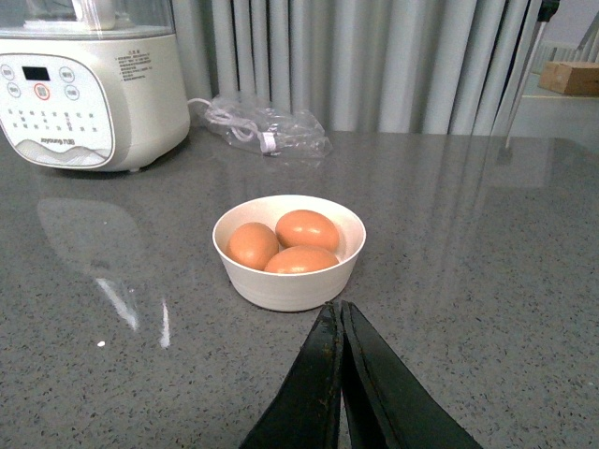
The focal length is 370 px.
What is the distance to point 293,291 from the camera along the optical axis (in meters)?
0.255

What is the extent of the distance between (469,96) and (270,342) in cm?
59.6

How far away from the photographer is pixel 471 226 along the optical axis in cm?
39.3

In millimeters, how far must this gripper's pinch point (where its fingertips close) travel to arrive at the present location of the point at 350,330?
16

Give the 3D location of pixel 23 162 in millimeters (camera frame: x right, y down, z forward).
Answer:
(-410, -99, 547)

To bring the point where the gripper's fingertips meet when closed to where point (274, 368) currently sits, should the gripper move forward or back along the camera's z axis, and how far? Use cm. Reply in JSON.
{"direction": "forward", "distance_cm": 13.6}

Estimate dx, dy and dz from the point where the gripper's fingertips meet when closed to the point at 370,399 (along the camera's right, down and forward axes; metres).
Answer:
(0.005, 0.009, -0.033)

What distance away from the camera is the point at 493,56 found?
617mm

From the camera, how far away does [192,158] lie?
56.5 cm

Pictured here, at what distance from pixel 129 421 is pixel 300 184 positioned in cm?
34.1

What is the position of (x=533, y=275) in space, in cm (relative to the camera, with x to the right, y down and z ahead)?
(20.3, 4.0, 32.1)

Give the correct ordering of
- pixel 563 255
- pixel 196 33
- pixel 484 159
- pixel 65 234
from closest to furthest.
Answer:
pixel 563 255 → pixel 65 234 → pixel 484 159 → pixel 196 33

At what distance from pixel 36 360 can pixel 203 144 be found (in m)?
0.444

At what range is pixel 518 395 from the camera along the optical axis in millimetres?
221

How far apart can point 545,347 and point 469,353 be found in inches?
2.15

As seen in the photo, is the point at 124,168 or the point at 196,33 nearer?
the point at 124,168

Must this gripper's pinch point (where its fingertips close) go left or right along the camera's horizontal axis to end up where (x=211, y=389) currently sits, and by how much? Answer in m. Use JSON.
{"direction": "left", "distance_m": 0.062}

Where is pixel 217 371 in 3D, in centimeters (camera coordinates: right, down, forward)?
(-5.2, 9.0, 23.4)

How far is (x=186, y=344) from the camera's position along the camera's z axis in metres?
0.253

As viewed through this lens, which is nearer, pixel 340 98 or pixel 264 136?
pixel 264 136

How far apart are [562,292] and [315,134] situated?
0.395 m

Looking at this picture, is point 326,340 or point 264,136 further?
point 264,136

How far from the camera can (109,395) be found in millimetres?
219

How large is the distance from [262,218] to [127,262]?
0.128 metres

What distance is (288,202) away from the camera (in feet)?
1.119

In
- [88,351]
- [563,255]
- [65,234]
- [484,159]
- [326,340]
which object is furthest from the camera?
[484,159]

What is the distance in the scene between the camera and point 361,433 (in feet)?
0.248
